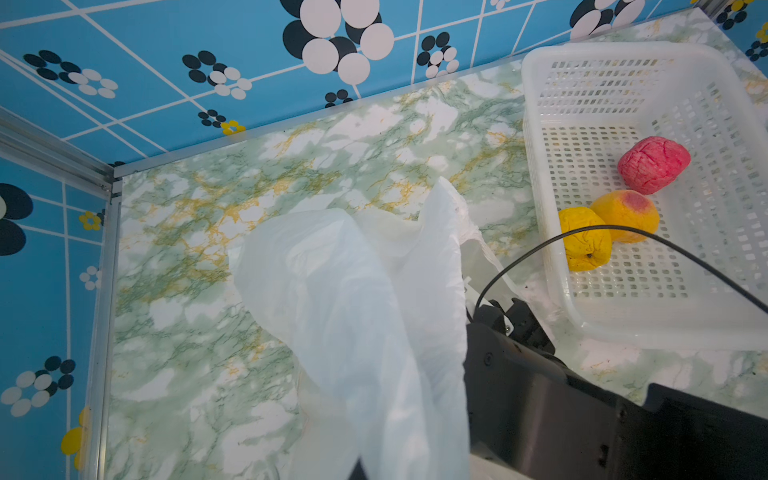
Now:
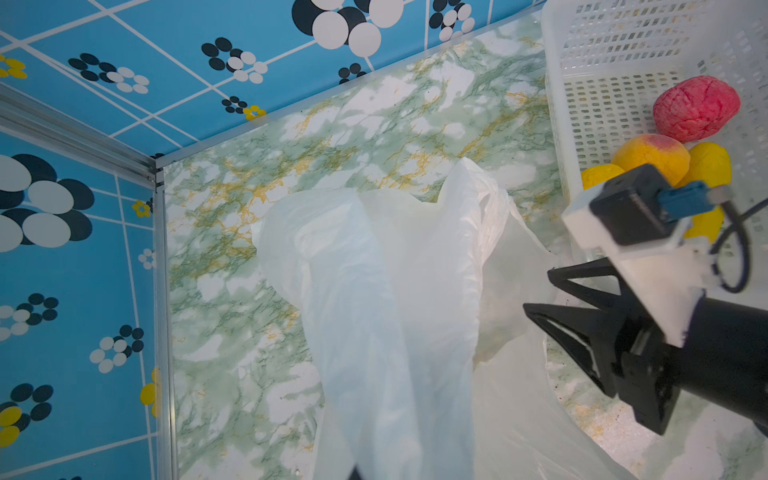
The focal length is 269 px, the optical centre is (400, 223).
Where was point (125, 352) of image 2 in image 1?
[48, 389]
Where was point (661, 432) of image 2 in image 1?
moved
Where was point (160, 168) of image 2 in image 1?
[118, 178]
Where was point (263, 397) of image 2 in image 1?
[217, 443]
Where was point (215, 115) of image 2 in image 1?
[189, 126]
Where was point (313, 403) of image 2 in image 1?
[276, 449]
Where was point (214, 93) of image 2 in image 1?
[191, 104]
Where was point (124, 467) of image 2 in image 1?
out of view
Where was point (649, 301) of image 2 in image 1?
moved
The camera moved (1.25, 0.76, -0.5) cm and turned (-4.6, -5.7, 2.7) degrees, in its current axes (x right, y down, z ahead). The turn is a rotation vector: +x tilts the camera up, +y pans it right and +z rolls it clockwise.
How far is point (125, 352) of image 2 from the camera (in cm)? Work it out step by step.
In image 1: (48, 389)
Lens distortion: small, but non-square pixels can throw off triangulation
Depth ≈ 41.2 cm
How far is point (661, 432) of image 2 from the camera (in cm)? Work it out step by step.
In image 1: it moved, so can't triangulate
Depth ≈ 16.7 cm
